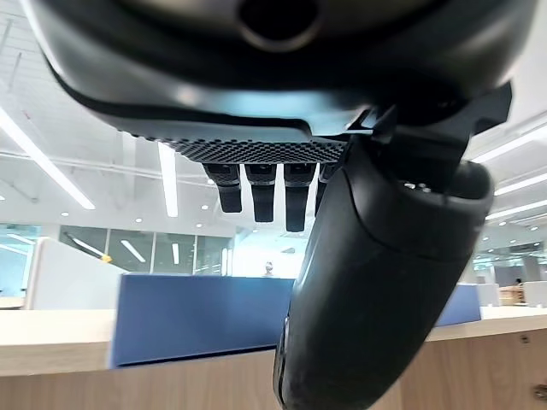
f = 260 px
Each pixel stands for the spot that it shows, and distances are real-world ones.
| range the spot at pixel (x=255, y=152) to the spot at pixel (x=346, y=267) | 46 millimeters |
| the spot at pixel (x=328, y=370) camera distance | 69 millimeters |
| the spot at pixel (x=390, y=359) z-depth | 65 millimeters |
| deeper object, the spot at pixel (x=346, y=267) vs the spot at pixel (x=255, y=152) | the spot at pixel (x=255, y=152) |
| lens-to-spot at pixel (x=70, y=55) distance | 46 millimeters |
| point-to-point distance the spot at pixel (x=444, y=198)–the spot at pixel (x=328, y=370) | 52 millimeters |
